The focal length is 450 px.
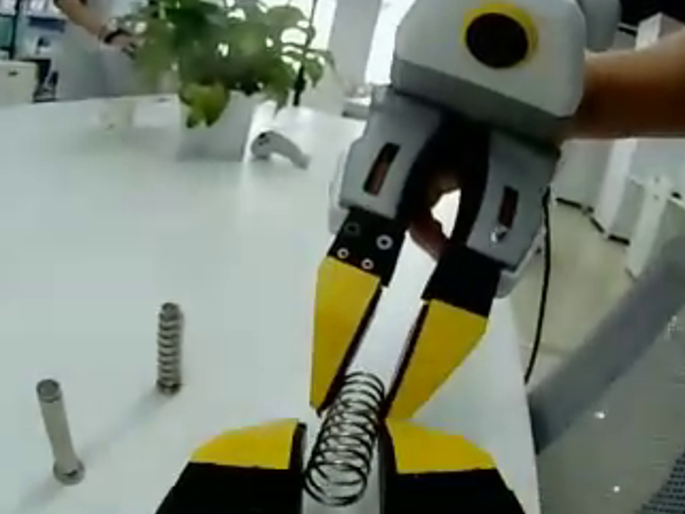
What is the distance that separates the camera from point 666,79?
0.783ft

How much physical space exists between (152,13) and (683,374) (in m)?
0.94

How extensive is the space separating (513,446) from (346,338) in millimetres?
188

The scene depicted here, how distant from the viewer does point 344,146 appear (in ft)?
3.85

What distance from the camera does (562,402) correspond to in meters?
0.30

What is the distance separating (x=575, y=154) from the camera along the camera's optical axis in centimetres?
471.4

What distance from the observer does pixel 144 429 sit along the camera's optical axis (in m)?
0.21

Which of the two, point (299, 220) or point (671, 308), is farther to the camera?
point (299, 220)

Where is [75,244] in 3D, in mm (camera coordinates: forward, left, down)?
(378, 255, -7)

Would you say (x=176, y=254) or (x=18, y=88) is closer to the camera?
(x=176, y=254)

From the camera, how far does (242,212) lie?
550 millimetres

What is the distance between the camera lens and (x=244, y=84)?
0.76 m

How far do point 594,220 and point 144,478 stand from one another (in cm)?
548.1

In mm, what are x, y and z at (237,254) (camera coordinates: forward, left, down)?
(441, 104, -1)

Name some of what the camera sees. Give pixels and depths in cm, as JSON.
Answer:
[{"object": "potted plant", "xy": [222, 54], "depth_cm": 71.3}, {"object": "sprung pin", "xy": [171, 348], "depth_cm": 23.9}, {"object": "spring", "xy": [351, 421], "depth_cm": 12.1}]

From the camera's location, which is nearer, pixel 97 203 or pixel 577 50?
pixel 577 50

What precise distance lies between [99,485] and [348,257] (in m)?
0.16

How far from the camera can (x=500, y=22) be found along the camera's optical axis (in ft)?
0.43
